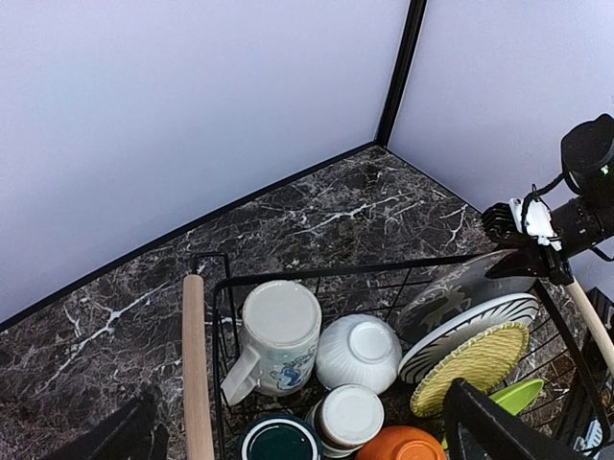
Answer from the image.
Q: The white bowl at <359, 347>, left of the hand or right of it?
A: Right, that's it.
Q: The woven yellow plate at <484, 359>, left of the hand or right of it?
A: Right, that's it.
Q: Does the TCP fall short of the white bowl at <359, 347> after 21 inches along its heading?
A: no
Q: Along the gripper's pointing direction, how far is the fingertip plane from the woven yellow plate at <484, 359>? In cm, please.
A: The woven yellow plate at <484, 359> is 19.5 centimeters ahead.
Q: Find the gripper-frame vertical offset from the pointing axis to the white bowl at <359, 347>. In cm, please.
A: The TCP, moving up or down in gripper coordinates to center on the white bowl at <359, 347>, needs to go 18.2 centimeters down.
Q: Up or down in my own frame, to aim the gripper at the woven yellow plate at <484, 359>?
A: In the end effector's frame, the vertical direction toward the woven yellow plate at <484, 359> is down.
